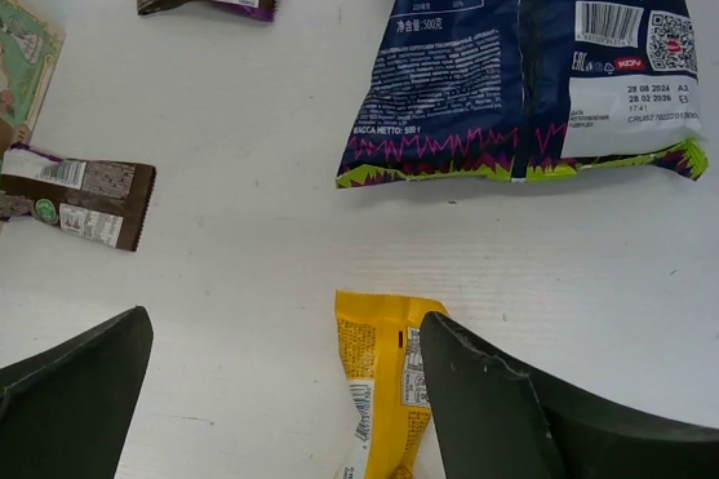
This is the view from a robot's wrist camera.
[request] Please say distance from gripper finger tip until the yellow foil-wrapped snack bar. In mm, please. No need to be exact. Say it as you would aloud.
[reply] One hundred twenty-four millimetres
